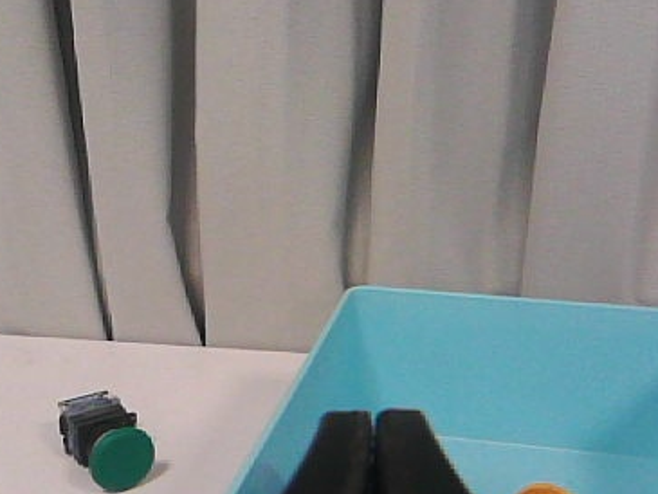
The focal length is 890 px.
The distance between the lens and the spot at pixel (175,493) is 54 cm.
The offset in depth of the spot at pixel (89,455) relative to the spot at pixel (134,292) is -16 cm.
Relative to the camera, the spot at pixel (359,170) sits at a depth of 66 cm.
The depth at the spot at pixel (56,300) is 74 cm.
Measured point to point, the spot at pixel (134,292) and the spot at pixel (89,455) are 19 cm apart.
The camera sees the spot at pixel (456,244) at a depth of 66 cm.
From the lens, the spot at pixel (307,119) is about 63 cm away.
